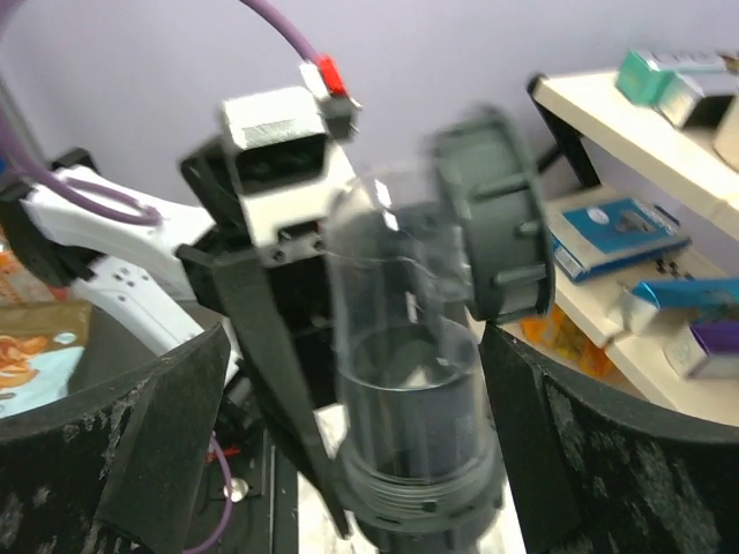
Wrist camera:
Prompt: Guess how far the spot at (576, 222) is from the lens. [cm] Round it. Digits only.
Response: 61

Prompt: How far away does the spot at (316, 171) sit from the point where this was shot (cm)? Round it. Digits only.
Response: 21

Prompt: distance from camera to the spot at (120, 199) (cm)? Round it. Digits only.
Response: 39

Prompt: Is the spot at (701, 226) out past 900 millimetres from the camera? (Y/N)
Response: N

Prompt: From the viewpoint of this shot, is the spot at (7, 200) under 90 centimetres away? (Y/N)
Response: Y

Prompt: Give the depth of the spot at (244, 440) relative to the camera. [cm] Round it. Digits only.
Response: 64

